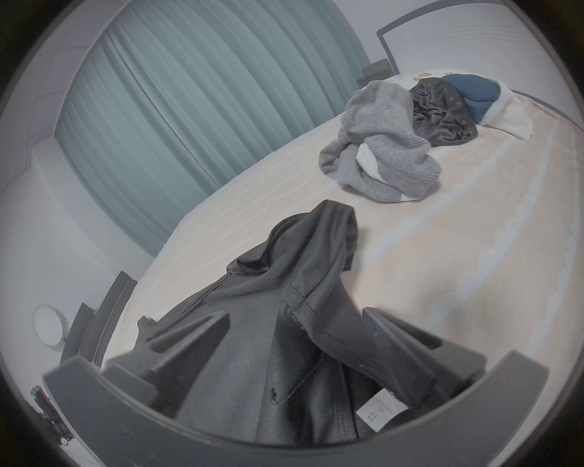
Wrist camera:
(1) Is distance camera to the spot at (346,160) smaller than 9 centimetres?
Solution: No.
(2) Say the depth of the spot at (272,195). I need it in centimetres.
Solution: 36.2 centimetres, roughly.
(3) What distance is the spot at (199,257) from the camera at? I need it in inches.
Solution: 13.7 inches.
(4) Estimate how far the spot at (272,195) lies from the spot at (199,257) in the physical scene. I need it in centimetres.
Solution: Roughly 23.5 centimetres.
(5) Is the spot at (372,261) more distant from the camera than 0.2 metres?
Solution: No.
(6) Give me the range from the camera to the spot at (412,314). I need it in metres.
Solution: Looks like 0.086 metres.
